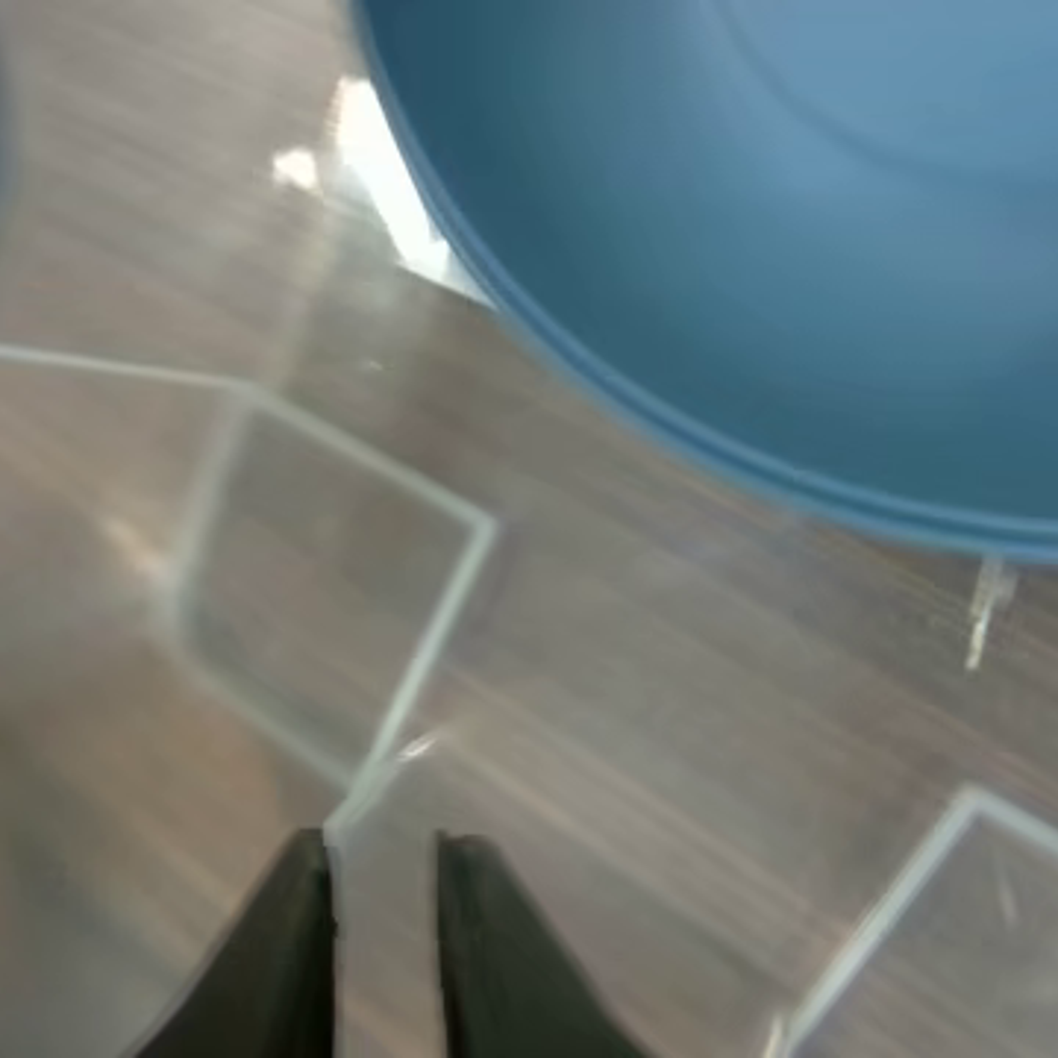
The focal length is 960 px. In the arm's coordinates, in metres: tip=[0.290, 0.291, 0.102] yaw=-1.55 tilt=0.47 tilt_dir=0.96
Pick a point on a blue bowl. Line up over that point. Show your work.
Blue bowl: pixel (924, 245)
Spot straight below the gripper: (625, 610)
Gap right in the image ≈ 0.051 m
Gap up in the image ≈ 0.072 m
Image right, in the arm's axes = (cos(yaw), sin(yaw)) = (cos(-1.55), sin(-1.55)) = (0.021, -1.000)
Image up, in the arm's axes = (-sin(yaw), cos(yaw)) = (1.000, 0.021)
Move = gap right × image right + gap up × image up = 0.051 × (0.021, -1.000) + 0.072 × (1.000, 0.021) = (0.073, -0.049) m
Target = tip + move = (0.290, 0.291) + (0.073, -0.049) = (0.363, 0.242) m
Length of the move = √(0.073² + (-0.049)²) = 0.088 m
Lined up before the move (within 0.02 m)? 0.088 ≥ 0.02, so no
